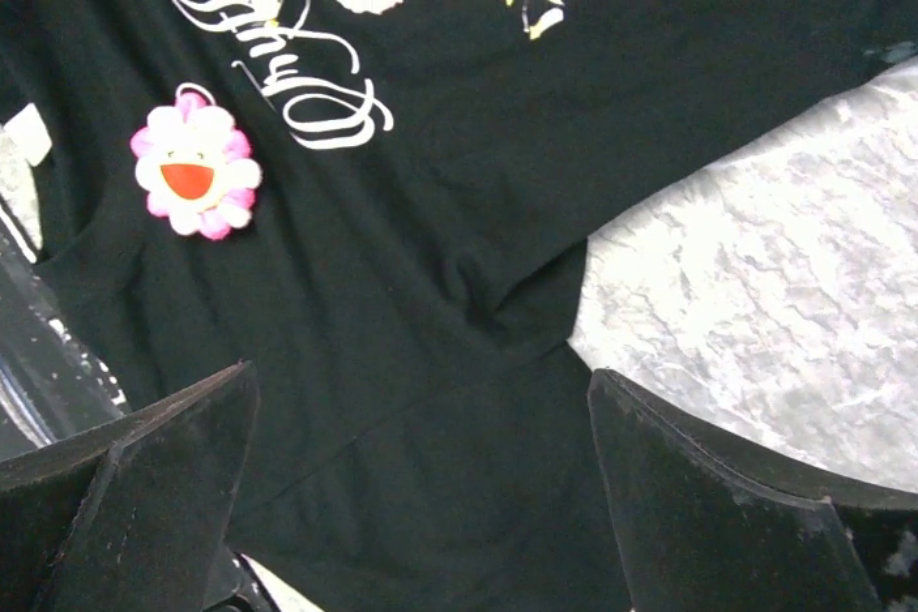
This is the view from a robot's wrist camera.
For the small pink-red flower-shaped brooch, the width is 69 mm.
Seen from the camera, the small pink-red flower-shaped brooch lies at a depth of 272 mm.
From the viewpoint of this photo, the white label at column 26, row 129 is 302 mm away.
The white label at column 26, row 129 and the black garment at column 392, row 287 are 219 mm apart.
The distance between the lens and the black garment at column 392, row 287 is 280 mm.
